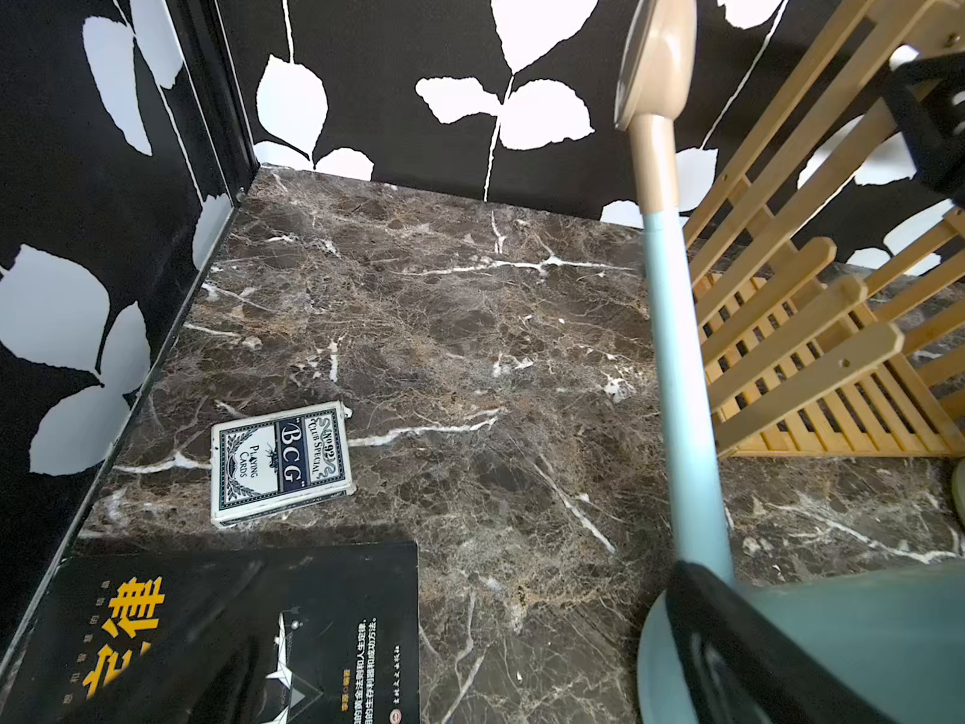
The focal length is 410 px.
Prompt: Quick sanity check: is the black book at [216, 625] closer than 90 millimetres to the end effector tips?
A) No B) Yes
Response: B

